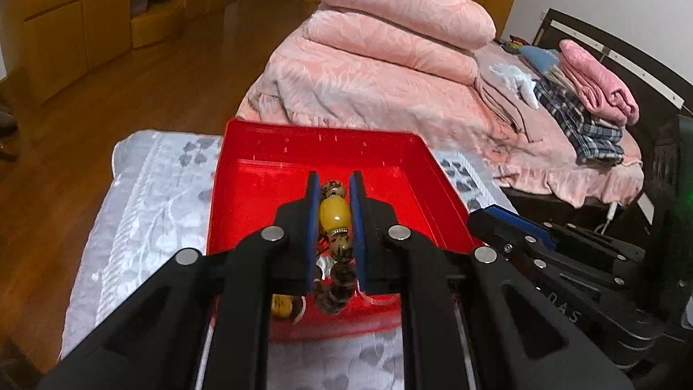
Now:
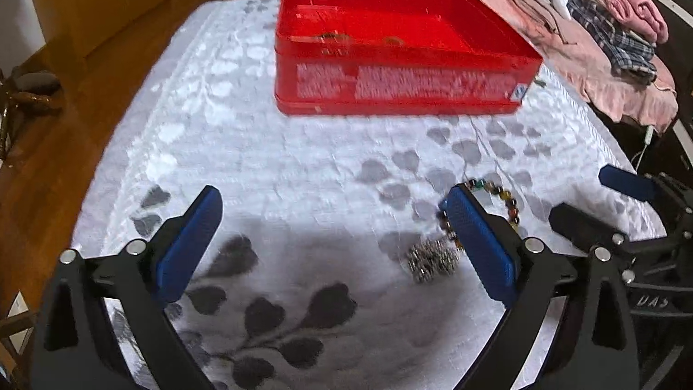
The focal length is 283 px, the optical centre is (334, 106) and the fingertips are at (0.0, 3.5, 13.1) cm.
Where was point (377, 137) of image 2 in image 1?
[310, 363]
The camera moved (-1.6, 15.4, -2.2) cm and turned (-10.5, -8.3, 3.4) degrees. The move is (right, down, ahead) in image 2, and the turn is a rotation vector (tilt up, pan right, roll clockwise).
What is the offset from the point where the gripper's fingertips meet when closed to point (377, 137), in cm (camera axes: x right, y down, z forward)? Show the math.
Match in image 1: (310, 363)
Lens distortion: too large to triangulate
Depth by eye ~ 21.5 cm
Right of the camera = (x - centre x) * depth / focal length = (377 - 334) * 21.5 / 283 = 3.3 cm
Down from the camera = (y - centre y) * depth / focal length = (137 - 106) * 21.5 / 283 = 2.4 cm
From the fingertips = (right, down, depth) - fingertips = (3.3, 2.4, 21.5) - (0.0, 3.5, 13.1) = (3.3, -1.1, 8.4) cm
Between the fingers? no
